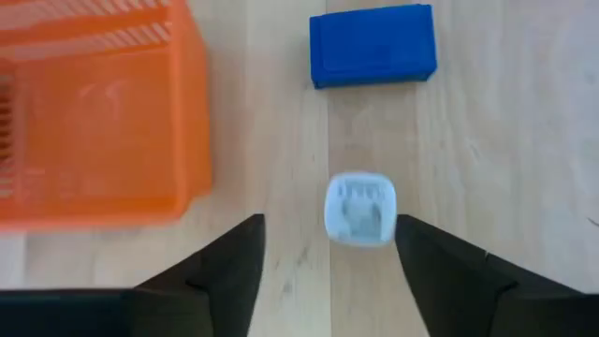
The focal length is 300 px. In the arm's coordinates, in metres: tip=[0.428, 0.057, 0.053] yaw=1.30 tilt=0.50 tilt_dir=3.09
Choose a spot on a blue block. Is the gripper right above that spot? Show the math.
Blue block: at (372, 46)
Where the gripper would land: (332, 221)
Offset right in the picture: about 0.020 m
Offset up in the picture: about 0.085 m
Picture right, in the arm's axes = (cos(yaw), sin(yaw)) = (cos(1.30), sin(1.30)) = (0.267, 0.964)
Picture up, in the arm's axes = (-sin(yaw), cos(yaw)) = (-0.964, 0.267)
Move = offset right * picture right + offset up * picture up = 0.020 * (0.267, 0.964) + 0.085 * (-0.964, 0.267) = (-0.077, 0.042) m
New position = tip + move = (0.428, 0.057) + (-0.077, 0.042) = (0.351, 0.099) m
Distance to move = sqrt((-0.077)^2 + 0.042^2) = 0.088 m
Lined up (within 0.02 m)? 0.088 >= 0.02, so no
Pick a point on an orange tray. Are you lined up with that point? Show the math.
Orange tray: at (94, 111)
Where the gripper would land: (332, 221)
Offset right in the picture: about -0.142 m
Offset up in the picture: about 0.064 m
Picture right, in the arm's axes = (cos(yaw), sin(yaw)) = (cos(1.30), sin(1.30)) = (0.267, 0.964)
Picture up, in the arm's axes = (-sin(yaw), cos(yaw)) = (-0.964, 0.267)
Move = offset right * picture right + offset up * picture up = -0.142 * (0.267, 0.964) + 0.064 * (-0.964, 0.267) = (-0.100, -0.120) m
New position = tip + move = (0.428, 0.057) + (-0.100, -0.120) = (0.328, -0.063) m
Distance to move = sqrt((-0.100)^2 + (-0.120)^2) = 0.156 m
Lined up (within 0.02 m)? 0.156 >= 0.02, so no
